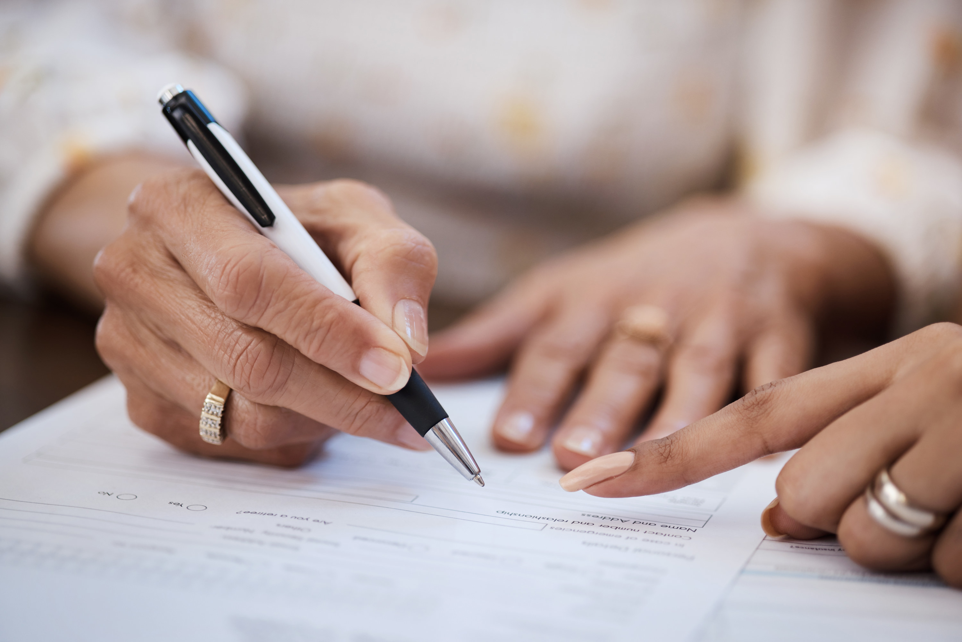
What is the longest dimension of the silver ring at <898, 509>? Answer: 0.018 m
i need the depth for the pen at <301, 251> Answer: 0.258 m
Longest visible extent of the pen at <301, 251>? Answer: 0.144 m
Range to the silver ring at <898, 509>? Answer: 0.209 m
